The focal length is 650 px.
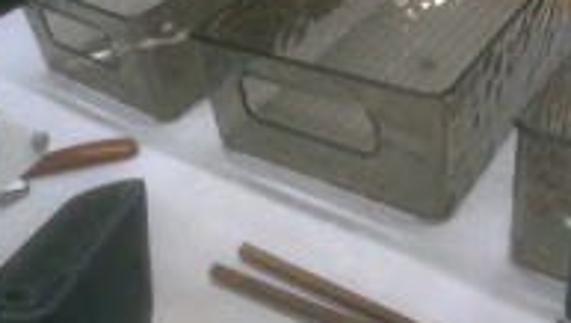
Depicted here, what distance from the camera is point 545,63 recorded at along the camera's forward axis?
0.367 metres

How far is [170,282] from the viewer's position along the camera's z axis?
0.315m

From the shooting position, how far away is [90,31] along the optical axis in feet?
1.370

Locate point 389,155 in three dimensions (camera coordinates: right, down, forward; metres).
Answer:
(0.049, -0.003, 0.304)

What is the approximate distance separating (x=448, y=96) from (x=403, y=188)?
6.0 centimetres

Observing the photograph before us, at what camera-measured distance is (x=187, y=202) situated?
359 mm

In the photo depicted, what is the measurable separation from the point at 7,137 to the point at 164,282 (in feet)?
0.445

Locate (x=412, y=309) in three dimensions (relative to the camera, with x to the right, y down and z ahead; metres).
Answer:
(0.056, 0.065, 0.279)

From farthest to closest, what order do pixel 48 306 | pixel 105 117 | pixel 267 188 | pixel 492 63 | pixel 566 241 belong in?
pixel 105 117
pixel 267 188
pixel 492 63
pixel 566 241
pixel 48 306

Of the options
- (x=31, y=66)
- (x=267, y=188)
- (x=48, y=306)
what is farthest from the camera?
(x=31, y=66)

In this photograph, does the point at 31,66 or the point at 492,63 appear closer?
the point at 492,63

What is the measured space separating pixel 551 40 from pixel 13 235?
1.061ft

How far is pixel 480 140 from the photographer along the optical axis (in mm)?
316

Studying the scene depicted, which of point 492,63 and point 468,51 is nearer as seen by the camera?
point 492,63

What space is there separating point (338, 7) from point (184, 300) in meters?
0.251

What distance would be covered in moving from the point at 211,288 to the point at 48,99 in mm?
238

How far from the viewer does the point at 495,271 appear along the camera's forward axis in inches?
11.31

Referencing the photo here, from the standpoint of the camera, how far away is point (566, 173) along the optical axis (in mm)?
242

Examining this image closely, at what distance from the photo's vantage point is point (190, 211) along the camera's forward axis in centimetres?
35.2

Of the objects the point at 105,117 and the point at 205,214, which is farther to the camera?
the point at 105,117

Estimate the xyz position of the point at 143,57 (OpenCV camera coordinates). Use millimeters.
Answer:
(-86, -63, 395)

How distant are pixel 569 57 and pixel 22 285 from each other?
264 mm

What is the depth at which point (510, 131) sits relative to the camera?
13.96 inches
